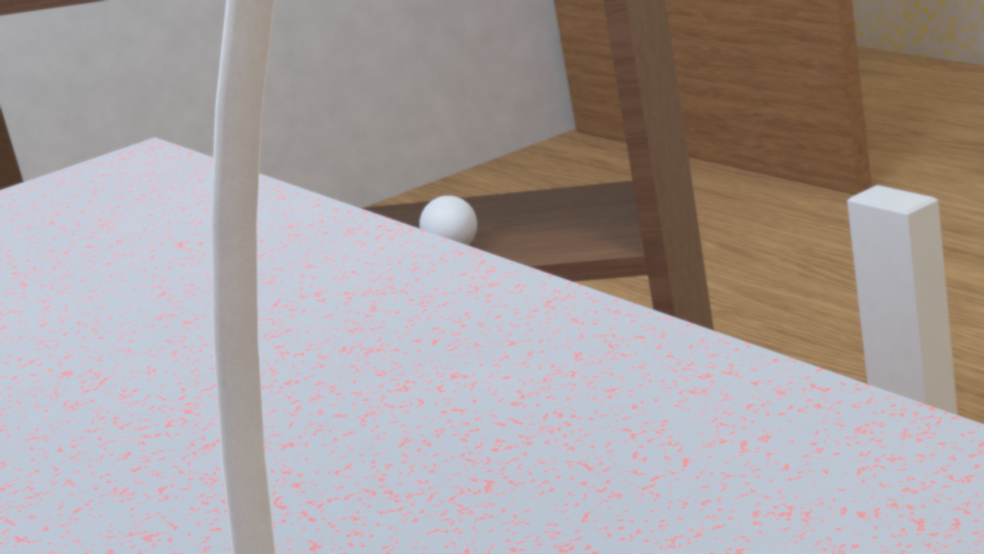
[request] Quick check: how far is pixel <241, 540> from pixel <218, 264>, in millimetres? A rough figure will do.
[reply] That's roughly 54mm.
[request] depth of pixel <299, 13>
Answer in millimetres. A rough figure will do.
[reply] Roughly 3296mm from the viewpoint.
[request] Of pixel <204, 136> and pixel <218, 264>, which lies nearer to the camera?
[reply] Pixel <218, 264> sits closer.
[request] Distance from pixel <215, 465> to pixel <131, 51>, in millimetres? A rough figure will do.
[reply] Just about 2605mm.
